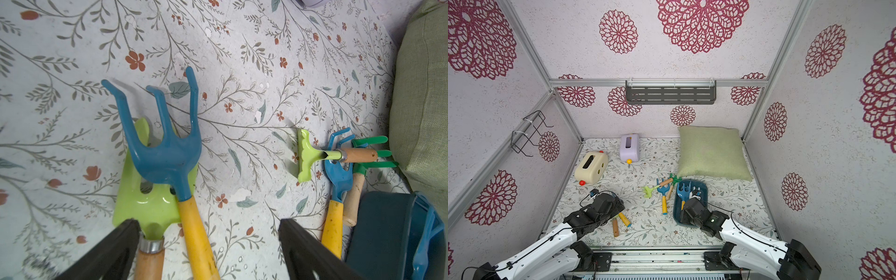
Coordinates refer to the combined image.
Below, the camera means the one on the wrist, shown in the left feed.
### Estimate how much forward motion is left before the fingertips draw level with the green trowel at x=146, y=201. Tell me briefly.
1.4 inches along the approach axis.

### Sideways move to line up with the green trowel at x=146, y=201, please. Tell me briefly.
Around 2.3 inches left.

